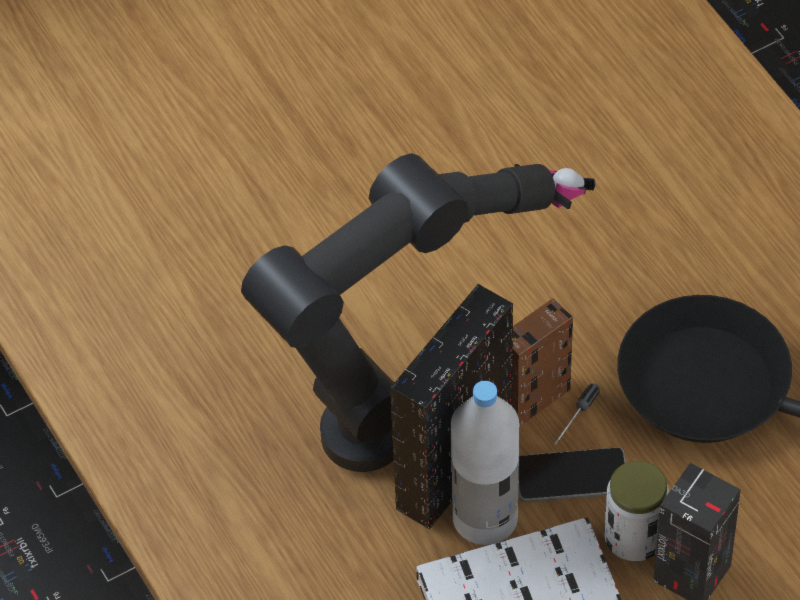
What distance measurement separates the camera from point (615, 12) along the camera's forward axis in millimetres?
4720

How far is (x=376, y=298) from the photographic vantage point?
443.1cm

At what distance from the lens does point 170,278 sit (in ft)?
14.630

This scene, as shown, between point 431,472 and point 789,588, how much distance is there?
50.2 centimetres

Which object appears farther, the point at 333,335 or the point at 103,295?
the point at 103,295

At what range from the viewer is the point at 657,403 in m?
4.315

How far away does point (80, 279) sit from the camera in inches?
175.66

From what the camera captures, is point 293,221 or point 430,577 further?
point 293,221

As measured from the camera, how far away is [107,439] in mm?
4307

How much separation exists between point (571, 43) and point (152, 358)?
0.821 metres

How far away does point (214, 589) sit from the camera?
4.168 m

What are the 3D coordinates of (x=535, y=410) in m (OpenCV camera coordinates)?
(0.186, 0.152, 4.303)

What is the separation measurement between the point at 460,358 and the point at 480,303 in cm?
8.9

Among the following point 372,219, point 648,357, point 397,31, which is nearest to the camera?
point 372,219

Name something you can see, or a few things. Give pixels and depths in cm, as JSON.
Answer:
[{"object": "box", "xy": [696, 534], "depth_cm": 399.8}, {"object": "pan", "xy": [705, 368], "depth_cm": 434.6}]

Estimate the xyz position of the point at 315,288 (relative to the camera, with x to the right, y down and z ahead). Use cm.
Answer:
(-10.5, -1.4, 387.3)

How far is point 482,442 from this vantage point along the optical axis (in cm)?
400.0

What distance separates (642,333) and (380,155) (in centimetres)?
49.9
